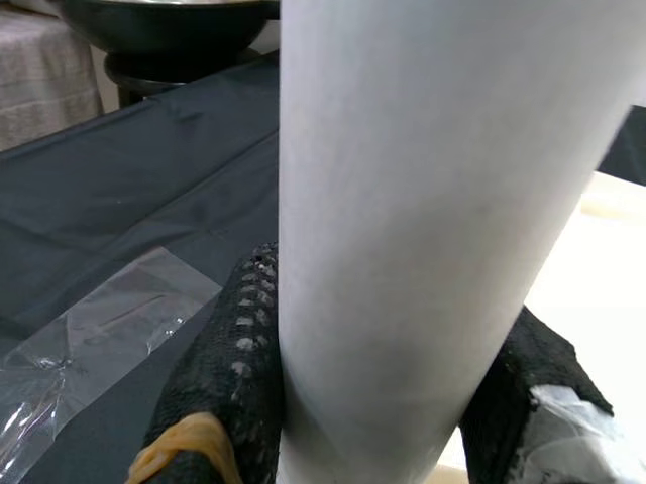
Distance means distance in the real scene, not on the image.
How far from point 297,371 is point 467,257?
29 millimetres

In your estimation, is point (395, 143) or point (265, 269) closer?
point (395, 143)

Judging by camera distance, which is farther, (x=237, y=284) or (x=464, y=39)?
(x=237, y=284)

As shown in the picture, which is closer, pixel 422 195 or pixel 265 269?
pixel 422 195

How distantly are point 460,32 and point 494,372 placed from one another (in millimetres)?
48

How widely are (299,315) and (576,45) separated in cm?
4.4

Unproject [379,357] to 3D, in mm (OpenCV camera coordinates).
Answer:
(7, 16, 53)

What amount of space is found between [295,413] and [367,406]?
14 mm

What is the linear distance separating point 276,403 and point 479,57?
2.13 inches

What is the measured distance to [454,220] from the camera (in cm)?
5.1

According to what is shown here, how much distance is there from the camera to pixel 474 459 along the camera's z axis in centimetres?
6.6

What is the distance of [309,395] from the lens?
0.061 meters

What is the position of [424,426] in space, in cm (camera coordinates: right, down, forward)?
(1.5, 2.8, 6.1)

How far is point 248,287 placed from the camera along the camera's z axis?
0.071 metres

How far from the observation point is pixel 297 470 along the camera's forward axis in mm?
73

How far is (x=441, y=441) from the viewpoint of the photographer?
2.66 inches

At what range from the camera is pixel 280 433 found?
0.217ft

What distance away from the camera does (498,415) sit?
0.061 m

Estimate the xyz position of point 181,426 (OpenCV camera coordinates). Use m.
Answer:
(-0.019, 0.025, 0.053)

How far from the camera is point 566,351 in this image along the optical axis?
0.203 ft
